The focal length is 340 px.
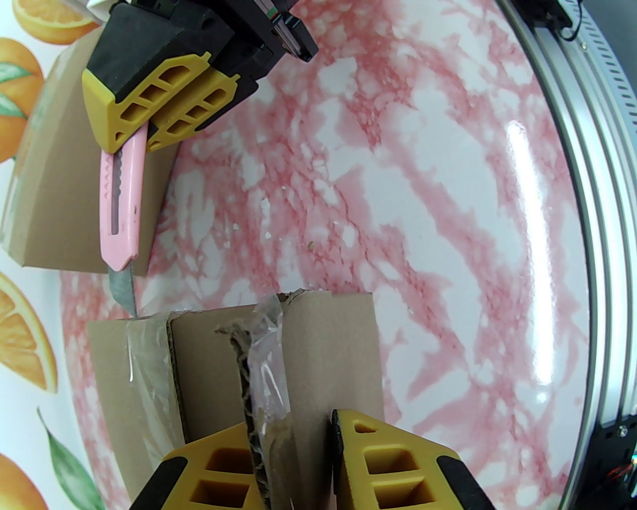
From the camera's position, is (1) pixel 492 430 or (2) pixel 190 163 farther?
(2) pixel 190 163

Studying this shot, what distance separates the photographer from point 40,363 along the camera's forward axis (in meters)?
0.40

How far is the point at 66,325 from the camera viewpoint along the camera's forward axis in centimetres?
43.0

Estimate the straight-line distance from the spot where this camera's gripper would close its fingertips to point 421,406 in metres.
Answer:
0.20

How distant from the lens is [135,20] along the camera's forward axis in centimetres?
9.2

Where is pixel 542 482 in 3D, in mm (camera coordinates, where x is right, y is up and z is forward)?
(219, -213, 191)

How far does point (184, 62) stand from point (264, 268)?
0.22 meters

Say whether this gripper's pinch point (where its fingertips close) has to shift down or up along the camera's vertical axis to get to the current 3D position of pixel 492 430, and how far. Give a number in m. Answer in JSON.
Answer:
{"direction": "down", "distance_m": 0.100}

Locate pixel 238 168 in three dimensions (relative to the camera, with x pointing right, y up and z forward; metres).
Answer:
(-0.072, 0.089, 0.326)

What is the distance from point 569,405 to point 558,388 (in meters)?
0.02

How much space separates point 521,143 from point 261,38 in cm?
23.6

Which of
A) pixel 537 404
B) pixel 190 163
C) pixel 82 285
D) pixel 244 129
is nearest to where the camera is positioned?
pixel 537 404

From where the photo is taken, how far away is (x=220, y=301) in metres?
0.32

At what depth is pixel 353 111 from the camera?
0.29 meters

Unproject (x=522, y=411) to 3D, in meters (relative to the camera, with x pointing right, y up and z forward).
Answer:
(0.178, -0.129, 0.213)

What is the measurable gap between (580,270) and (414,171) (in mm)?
171

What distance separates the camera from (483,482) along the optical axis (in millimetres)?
214

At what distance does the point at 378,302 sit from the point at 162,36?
0.780 ft

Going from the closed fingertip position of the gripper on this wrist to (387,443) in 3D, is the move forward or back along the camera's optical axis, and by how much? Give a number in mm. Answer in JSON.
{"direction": "back", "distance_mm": 23}

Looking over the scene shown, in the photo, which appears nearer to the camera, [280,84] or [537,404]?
[537,404]

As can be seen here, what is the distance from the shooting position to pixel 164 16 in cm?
9.3

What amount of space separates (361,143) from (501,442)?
293mm

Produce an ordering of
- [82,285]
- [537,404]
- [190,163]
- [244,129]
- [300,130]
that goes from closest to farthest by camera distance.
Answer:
[537,404], [300,130], [244,129], [190,163], [82,285]

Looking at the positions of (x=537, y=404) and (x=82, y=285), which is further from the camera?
(x=82, y=285)

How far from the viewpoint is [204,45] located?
3.92 inches

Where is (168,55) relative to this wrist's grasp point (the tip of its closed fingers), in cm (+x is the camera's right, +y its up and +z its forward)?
(-4.5, 11.7, 0.2)

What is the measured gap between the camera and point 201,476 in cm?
5.5
